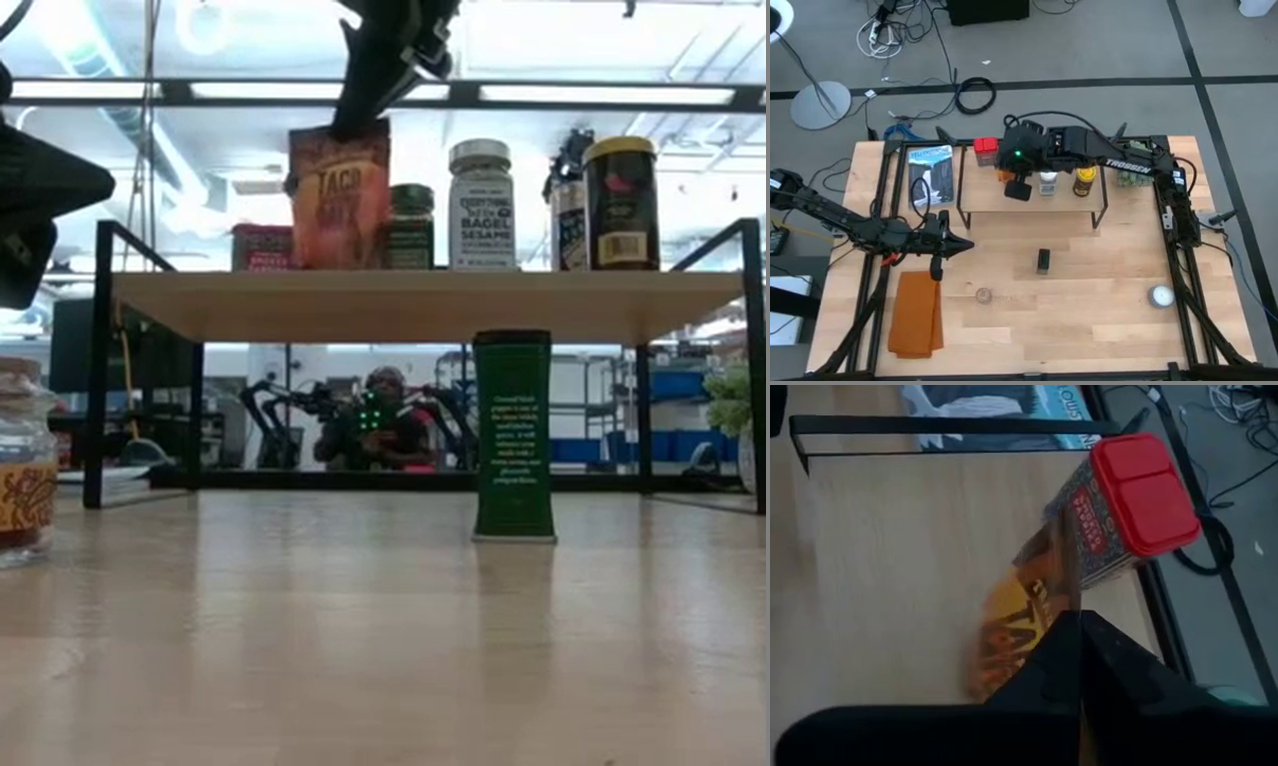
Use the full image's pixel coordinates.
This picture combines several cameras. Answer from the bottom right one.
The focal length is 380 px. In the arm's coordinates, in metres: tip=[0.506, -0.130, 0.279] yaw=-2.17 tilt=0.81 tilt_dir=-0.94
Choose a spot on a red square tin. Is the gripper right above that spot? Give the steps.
Red square tin: pixel (1140, 497)
Spot straight below the gripper: (992, 670)
Offset right in the picture ≈ 0.053 m
Offset up in the picture ≈ 0.078 m
Picture right, in the arm's axes = (cos(yaw), sin(yaw)) = (cos(-2.17), sin(-2.17)) = (-0.564, -0.826)
Picture up, in the arm's axes = (-sin(yaw), cos(yaw)) = (0.826, -0.564)
Move = offset right × picture right + offset up × picture up = 0.053 × (-0.564, -0.826) + 0.078 × (0.826, -0.564) = (0.035, -0.088) m
Target = tip + move = (0.506, -0.130) + (0.035, -0.088) = (0.541, -0.218) m
Distance to move = √(0.035² + (-0.088)²) = 0.095 m
Lined up (within 0.02 m)? 0.095 ≥ 0.02, so no
